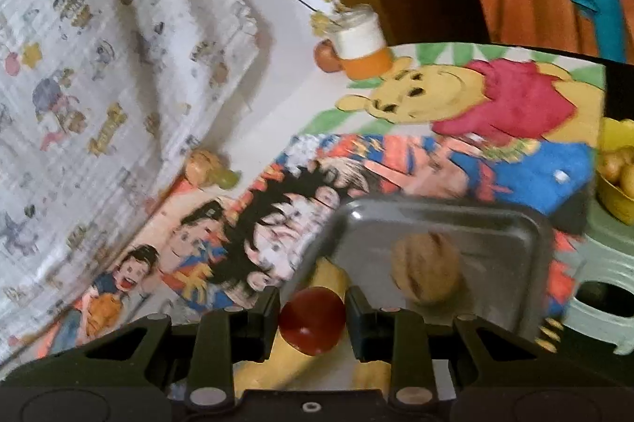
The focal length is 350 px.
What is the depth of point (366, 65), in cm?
49.8
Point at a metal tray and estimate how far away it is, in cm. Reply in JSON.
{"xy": [504, 244], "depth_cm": 23.7}
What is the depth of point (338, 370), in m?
0.235
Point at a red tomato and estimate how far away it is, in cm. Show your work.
Location: (311, 320)
Endpoints: (293, 347), (334, 292)
Span in the image = √((334 − 293)² + (347 − 292)²) = 69 px
Actual span ≈ 2.7 cm
Depth = focal length × actual span ÷ span in the image = 350 × 2.7 ÷ 69 = 13.7 cm
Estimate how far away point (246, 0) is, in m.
0.493
